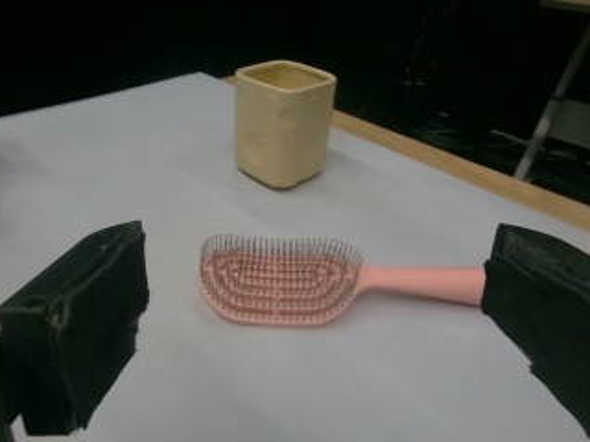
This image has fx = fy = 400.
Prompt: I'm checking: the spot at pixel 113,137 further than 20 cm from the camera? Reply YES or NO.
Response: YES.

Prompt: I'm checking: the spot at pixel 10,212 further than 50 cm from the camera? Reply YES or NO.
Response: NO.

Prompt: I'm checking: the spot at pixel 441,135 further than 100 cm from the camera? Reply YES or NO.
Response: YES.

